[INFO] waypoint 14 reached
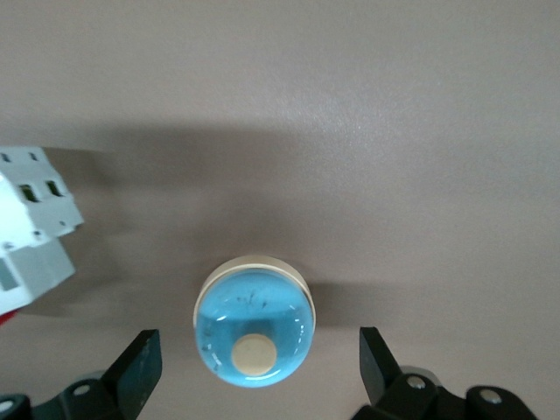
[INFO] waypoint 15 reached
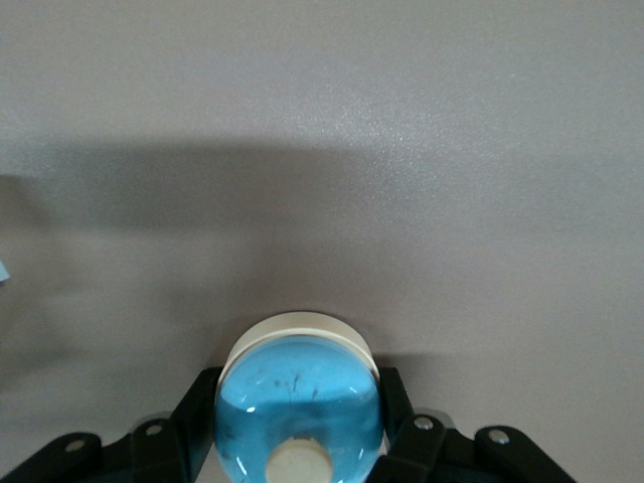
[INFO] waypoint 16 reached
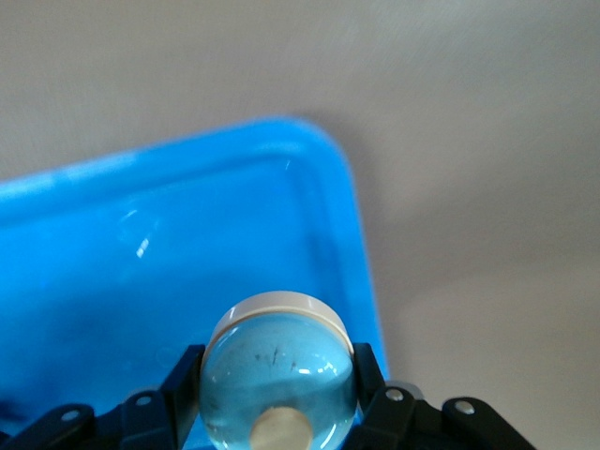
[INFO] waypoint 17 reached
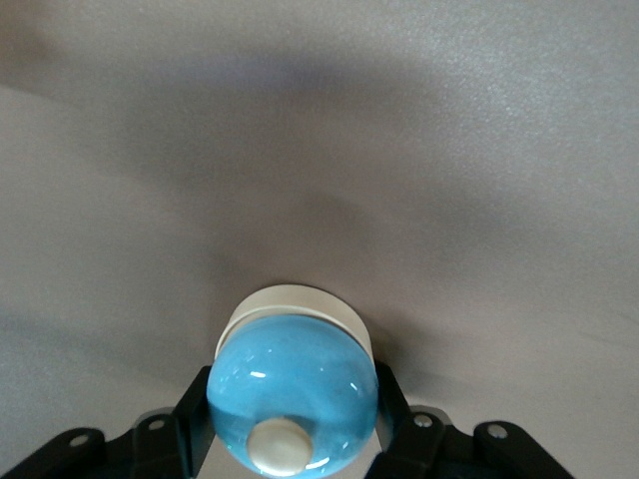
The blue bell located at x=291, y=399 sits 11.3 cm from the camera.
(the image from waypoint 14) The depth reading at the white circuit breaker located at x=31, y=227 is 14.0 cm.
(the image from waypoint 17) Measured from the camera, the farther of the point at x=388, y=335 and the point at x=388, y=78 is the point at x=388, y=335.
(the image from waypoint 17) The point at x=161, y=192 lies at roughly 13.1 cm from the camera.
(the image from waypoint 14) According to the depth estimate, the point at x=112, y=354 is 19.0 cm from the camera.
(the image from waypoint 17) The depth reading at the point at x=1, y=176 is 13.4 cm.
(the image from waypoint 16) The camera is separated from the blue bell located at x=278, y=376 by 12.0 cm.
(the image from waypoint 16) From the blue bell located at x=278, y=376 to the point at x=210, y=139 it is 10.6 cm.
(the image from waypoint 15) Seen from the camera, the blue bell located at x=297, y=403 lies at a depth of 11.7 cm.
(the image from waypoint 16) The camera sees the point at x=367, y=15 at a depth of 17.7 cm.
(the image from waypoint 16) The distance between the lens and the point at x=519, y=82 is 18.7 cm.
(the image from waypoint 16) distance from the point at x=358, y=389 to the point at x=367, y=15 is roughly 17.0 cm
